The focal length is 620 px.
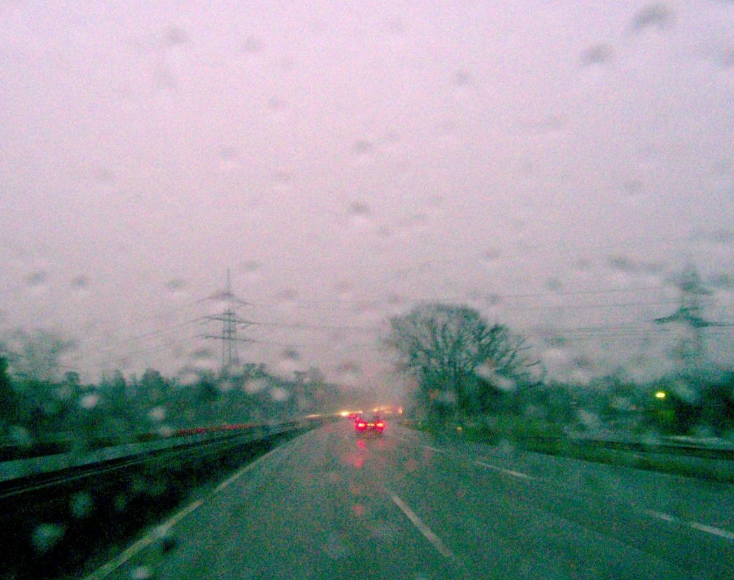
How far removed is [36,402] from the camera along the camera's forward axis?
140ft

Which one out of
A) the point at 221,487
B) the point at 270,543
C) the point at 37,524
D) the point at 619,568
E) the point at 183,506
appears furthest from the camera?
the point at 221,487

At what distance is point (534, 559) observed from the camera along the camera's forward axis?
633 centimetres

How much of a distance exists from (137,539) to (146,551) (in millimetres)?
572

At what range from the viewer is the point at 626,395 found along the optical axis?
262ft

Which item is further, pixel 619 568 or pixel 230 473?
pixel 230 473

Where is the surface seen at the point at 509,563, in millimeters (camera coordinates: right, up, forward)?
(1454, -2776, 6174)

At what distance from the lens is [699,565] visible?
245 inches

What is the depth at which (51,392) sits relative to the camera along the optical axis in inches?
1905

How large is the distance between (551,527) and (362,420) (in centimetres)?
3456

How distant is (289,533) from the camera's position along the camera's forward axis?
297 inches

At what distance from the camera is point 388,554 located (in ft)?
20.9

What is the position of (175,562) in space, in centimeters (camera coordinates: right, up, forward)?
(-204, -280, 594)

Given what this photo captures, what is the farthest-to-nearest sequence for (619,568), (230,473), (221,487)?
1. (230,473)
2. (221,487)
3. (619,568)

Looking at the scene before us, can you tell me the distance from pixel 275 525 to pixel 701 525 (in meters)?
5.91

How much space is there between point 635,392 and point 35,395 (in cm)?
6847

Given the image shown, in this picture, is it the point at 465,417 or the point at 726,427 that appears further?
the point at 726,427

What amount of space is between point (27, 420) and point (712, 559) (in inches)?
1828

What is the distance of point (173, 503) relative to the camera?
10.1 meters

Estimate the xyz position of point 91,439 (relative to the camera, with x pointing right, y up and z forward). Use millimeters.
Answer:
(-4316, -2231, 8949)

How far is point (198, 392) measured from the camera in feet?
71.7

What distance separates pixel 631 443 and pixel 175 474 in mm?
14673

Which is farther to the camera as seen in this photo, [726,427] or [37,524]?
[726,427]
